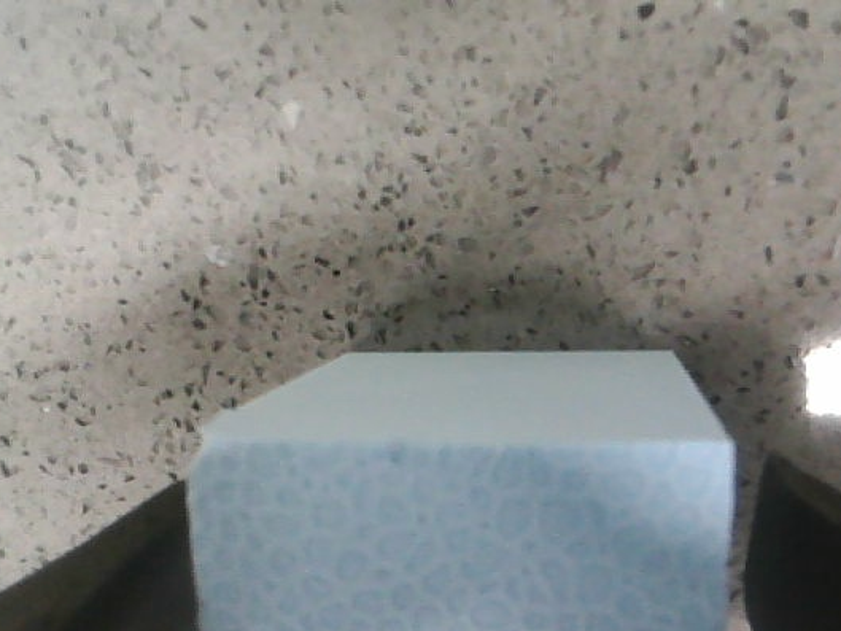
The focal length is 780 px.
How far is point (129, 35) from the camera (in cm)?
14.2
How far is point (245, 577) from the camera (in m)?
0.087
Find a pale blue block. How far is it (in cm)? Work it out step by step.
Location: (460, 555)
Endpoints: (196, 557), (725, 557)
Apparent size = 725 - 196 = 529 px
Physical size ≈ 5.7 cm
Depth = focal length · physical size / apparent size = 780 · 5.7 / 529 = 8.4 cm
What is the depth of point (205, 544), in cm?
8.7
